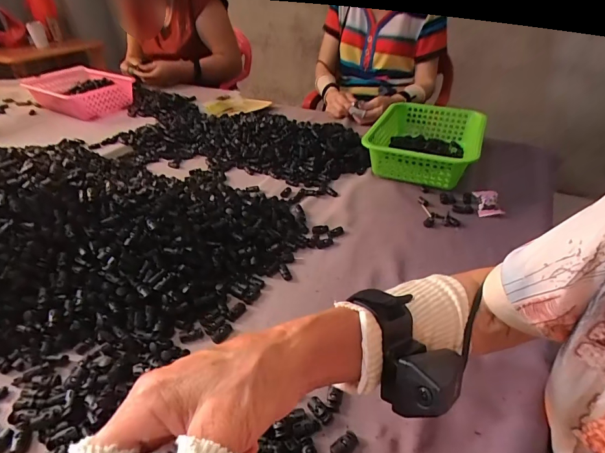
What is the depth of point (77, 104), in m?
1.086
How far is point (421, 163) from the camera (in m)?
0.785
